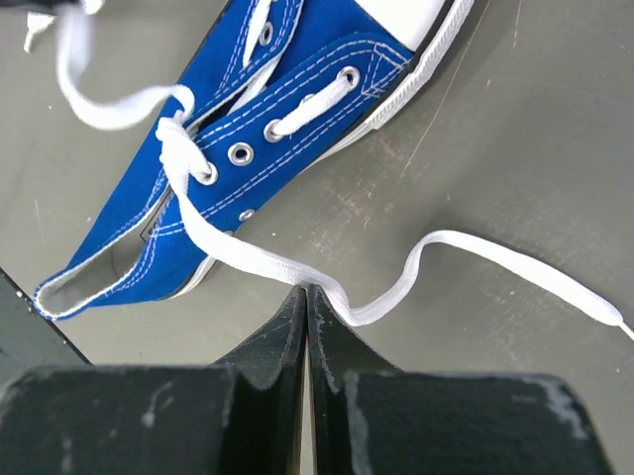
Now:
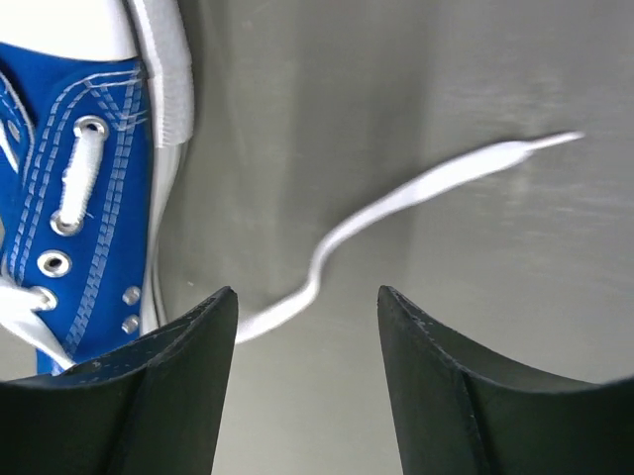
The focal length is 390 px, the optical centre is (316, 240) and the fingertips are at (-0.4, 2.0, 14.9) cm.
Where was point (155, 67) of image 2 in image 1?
[418, 68]
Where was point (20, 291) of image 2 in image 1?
[200, 154]
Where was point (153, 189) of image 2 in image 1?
[331, 147]
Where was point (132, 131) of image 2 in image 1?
[366, 98]
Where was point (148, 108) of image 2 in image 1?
[388, 91]
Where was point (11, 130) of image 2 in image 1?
[266, 32]
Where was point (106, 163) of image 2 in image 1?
[334, 109]
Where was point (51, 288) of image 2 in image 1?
[219, 170]
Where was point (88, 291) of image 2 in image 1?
[237, 191]
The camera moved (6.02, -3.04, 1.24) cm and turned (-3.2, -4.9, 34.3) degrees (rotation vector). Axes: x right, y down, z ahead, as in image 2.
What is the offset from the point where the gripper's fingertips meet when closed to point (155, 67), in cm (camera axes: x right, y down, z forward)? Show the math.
Match in image 1: (418, 68)
Lens distortion: small
Corrected for the turn = (418, 68) rotated by (3.2, 4.9, -34.3) degrees = (328, 1)
Parallax in x = 328 - 155 = 173 px
Pixels from centre = 328 - 316 = 12 px
Depth = (focal length * move right - pixels from centre * move ahead) / parallax = (390 * 6.02 - 12 * 1.24) / 173 = (2347.8 - 14.88) / 173 = 2332.92 / 173 = 13.5 cm
Right of the camera ≈ -5.7 cm
Down from the camera ≈ -6.1 cm
From the fingertips = (right, down, depth) - fingertips = (-5.7, -6.1, 13.5) - (-0.4, 2.0, 14.9) = (-5.3, -8.1, -1.4) cm
Would the fingertips close on that exact spot? no
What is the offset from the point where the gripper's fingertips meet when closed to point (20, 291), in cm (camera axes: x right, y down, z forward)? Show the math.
Match in image 1: (200, 154)
Lens distortion: small
Corrected for the turn = (200, 154) rotated by (3.2, 4.9, -34.3) degrees = (199, 205)
Parallax in x = 199 - 20 = 179 px
Pixels from centre = 199 - 316 = -117 px
Depth = (focal length * move right - pixels from centre * move ahead) / parallax = (390 * 6.02 - (-117) * 1.24) / 179 = (2347.8 - (-145.08)) / 179 = 2492.88 / 179 = 13.9 cm
Right of the camera ≈ -10.7 cm
Down from the camera ≈ 1.9 cm
From the fingertips = (right, down, depth) - fingertips = (-10.7, 1.9, 13.9) - (-0.4, 2.0, 14.9) = (-10.3, -0.1, -1.0) cm
Would the fingertips close on that exact spot? no
